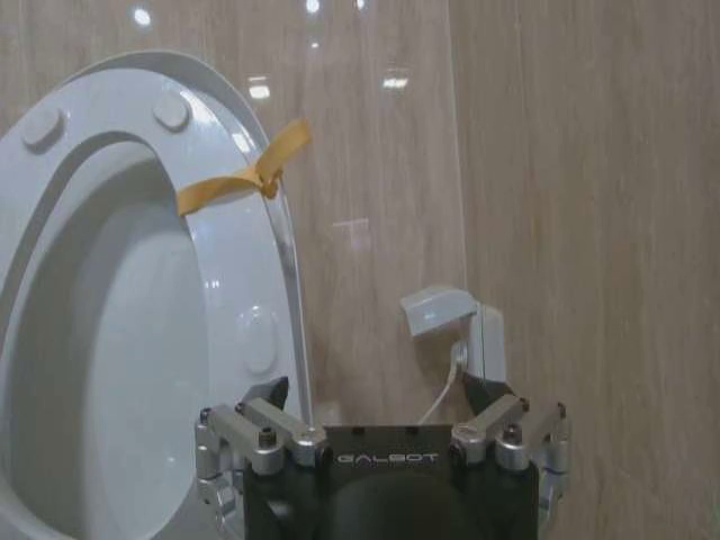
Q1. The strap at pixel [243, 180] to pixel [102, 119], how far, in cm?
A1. Approx. 16.6 centimeters

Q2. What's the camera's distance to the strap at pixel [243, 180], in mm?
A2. Approx. 356 millimeters

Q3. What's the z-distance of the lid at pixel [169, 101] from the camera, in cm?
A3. Approx. 37.7 centimeters

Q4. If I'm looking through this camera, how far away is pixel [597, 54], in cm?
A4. Approx. 34.8 centimeters

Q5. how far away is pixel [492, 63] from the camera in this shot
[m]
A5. Approx. 0.569 meters

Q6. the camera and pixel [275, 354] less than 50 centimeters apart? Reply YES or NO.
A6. YES

